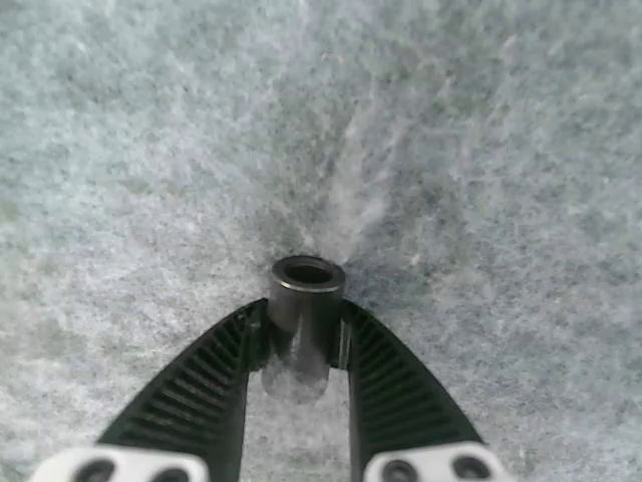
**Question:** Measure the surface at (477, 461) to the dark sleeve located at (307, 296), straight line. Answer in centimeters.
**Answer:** 4.7

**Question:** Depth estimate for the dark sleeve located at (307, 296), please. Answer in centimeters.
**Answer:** 10.5

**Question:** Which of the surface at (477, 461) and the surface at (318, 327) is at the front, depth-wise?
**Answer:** surface at (477, 461)

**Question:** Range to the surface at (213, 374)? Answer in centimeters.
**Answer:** 9.9

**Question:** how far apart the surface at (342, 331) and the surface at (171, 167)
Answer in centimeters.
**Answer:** 6.0

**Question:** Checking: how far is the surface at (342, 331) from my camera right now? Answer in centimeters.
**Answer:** 11.5

